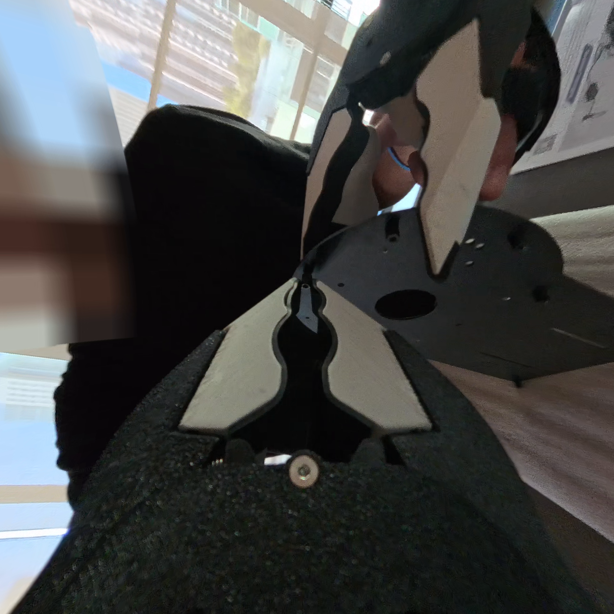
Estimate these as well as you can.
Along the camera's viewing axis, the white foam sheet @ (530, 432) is 10.3 in out.
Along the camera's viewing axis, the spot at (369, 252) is 5.2 in out.
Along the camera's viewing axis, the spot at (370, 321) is 3.9 in out.
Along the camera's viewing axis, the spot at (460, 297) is 6.2 in out.
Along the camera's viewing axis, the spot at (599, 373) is 8.9 in out.
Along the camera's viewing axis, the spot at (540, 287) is 5.5 in out.
